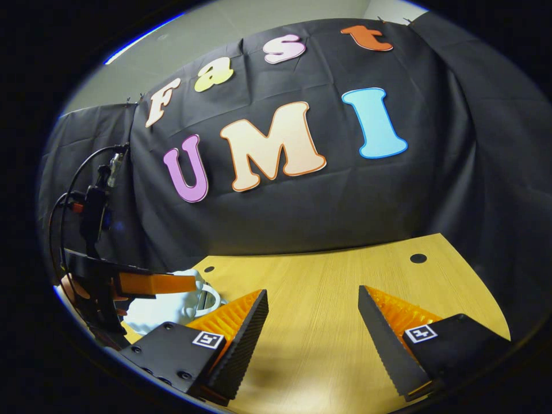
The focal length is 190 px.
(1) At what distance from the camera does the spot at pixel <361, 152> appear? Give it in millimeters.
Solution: 565 mm
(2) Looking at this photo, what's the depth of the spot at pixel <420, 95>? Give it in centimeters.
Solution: 41.6 cm
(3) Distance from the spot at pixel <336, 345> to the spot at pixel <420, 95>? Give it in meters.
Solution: 0.962 m
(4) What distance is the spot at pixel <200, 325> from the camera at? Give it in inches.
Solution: 3.5 in
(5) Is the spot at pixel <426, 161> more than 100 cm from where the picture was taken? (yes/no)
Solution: no
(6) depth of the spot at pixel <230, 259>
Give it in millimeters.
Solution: 909 mm
